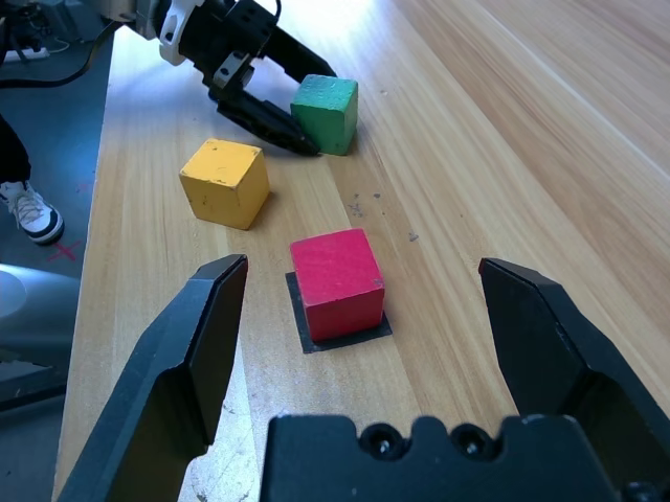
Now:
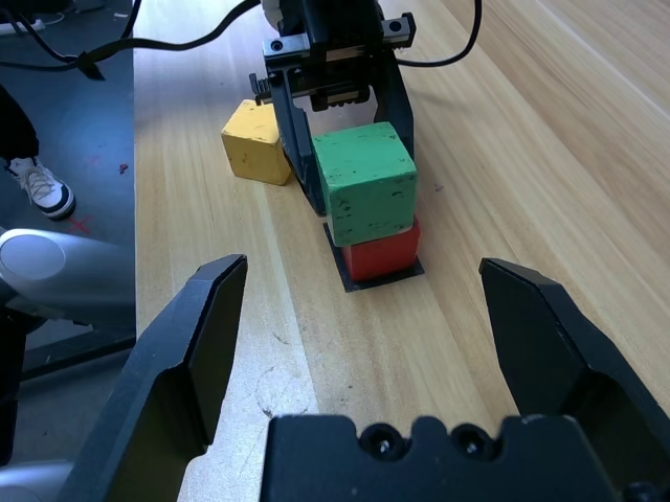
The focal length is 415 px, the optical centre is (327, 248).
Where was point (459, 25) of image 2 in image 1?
[442, 67]
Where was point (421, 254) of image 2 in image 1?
[389, 311]
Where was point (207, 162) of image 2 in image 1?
[169, 202]
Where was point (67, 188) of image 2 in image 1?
[56, 213]
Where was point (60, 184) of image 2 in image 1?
[49, 209]
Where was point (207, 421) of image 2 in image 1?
on the gripper
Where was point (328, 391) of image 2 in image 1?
hidden
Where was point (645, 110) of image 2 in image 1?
[633, 159]
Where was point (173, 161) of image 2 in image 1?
[133, 200]
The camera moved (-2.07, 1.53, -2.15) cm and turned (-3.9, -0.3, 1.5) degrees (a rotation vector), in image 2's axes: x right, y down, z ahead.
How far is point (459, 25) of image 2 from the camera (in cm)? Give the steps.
Same point in image 1: (442, 67)
Lens distortion: small
With the camera's turn undone = (442, 67) rotated by (3.9, 0.3, -1.5) degrees = (443, 29)
Shift in x = 443 - 459 = -16 px
Pixels from centre = 443 - 327 = 116 px
Depth = (focal length * move right - pixels from centre * move ahead) / shift = (415 * (-2.07) - 116 * (-2.15)) / (-16) = (-859.05 - (-249.4)) / (-16) = -609.65 / (-16) = 38.1 cm
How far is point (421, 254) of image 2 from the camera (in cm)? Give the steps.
Same point in image 1: (389, 311)
Lens distortion: small
With the camera's turn undone = (389, 311) rotated by (3.9, 0.3, -1.5) degrees = (392, 281)
Shift in x = 392 - 421 = -29 px
Pixels from centre = 392 - 327 = 65 px
Depth = (focal length * move right - pixels from centre * move ahead) / shift = (415 * (-2.07) - 65 * (-2.15)) / (-29) = (-859.05 - (-139.75)) / (-29) = -719.3 / (-29) = 24.8 cm
